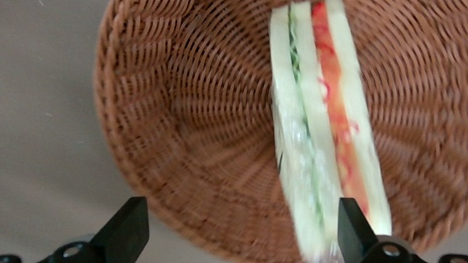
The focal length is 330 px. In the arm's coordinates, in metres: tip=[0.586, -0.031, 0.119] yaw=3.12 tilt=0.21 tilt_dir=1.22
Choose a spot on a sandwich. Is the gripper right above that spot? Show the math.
Sandwich: pixel (322, 136)
Going straight down, the gripper lands at: (262, 115)
Error right in the picture ≈ 0.040 m
Error up in the picture ≈ 0.023 m (measured parallel to the ground, though from here the point appears below the landing spot)
Picture right, in the arm's axes = (cos(yaw), sin(yaw)) = (cos(3.12), sin(3.12)) = (-1.000, 0.022)
Picture up, in the arm's axes = (-sin(yaw), cos(yaw)) = (-0.022, -1.000)
Move = error right × picture right + error up × picture up = 0.040 × (-1.000, 0.022) + 0.023 × (-0.022, -1.000) = (-0.041, -0.022) m
Target = tip + move = (0.586, -0.031) + (-0.041, -0.022) = (0.545, -0.053) m
Length of the move = √((-0.041)² + (-0.022)²) = 0.047 m
Lined up (within 0.02 m)? 0.047 ≥ 0.02, so no
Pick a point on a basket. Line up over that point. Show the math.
Basket: pixel (185, 86)
Going straight down, the gripper lands at: (262, 115)
Error right in the picture ≈ -0.064 m
Error up in the picture ≈ 0.024 m
Picture right, in the arm's axes = (cos(yaw), sin(yaw)) = (cos(3.12), sin(3.12)) = (-1.000, 0.022)
Picture up, in the arm's axes = (-sin(yaw), cos(yaw)) = (-0.022, -1.000)
Move = error right × picture right + error up × picture up = -0.064 × (-1.000, 0.022) + 0.024 × (-0.022, -1.000) = (0.063, -0.025) m
Target = tip + move = (0.586, -0.031) + (0.063, -0.025) = (0.649, -0.056) m
Length of the move = √(0.063² + (-0.025)²) = 0.068 m
Lined up before the move (within 0.02 m)? 0.068 ≥ 0.02, so no
